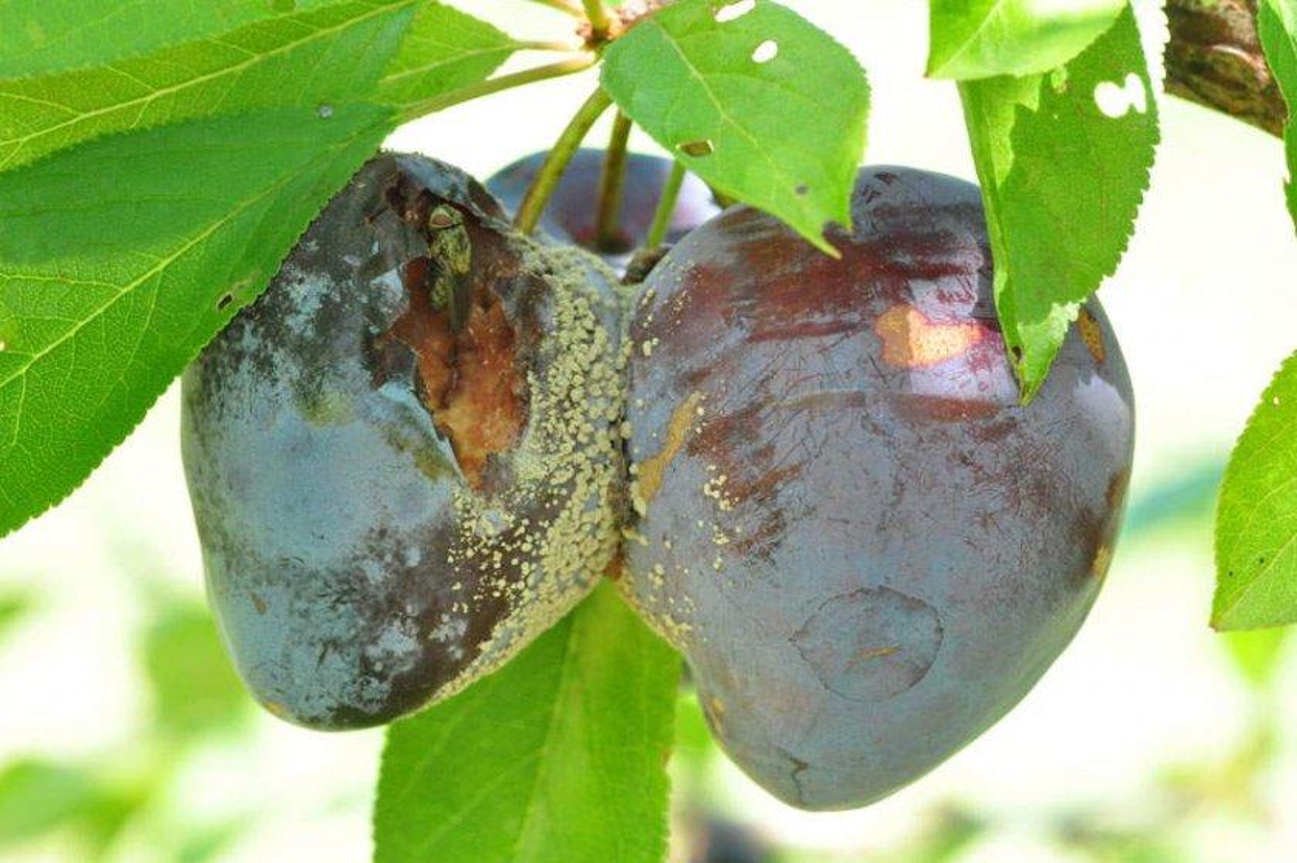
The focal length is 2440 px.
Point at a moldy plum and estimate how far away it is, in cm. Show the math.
Pixel: (863, 488)
Edge pixels: (859, 178), (877, 794)
Apparent span = √((877 - 859)² + (794 - 178)²) = 616 px
True span ≈ 5.0 cm
Distance from the camera = focal length · true span / apparent span = 2440 · 5.0 / 616 = 19.8 cm
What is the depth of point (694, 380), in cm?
20.1
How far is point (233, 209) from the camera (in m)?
0.202
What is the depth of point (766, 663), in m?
0.201
